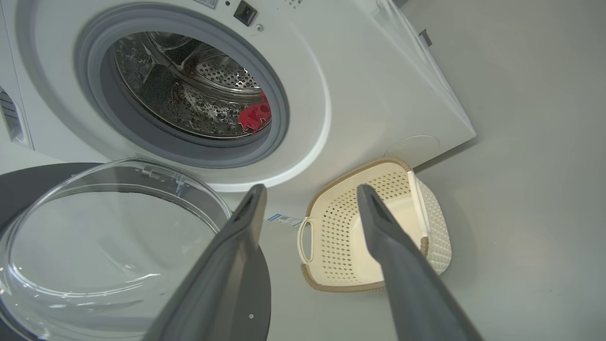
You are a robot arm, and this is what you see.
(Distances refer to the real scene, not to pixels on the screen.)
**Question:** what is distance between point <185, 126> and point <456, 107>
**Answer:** 537 mm.

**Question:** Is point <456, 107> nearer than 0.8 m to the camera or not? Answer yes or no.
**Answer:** Yes.

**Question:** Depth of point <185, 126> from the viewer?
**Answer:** 530 mm.

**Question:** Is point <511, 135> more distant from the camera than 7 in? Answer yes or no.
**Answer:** Yes.

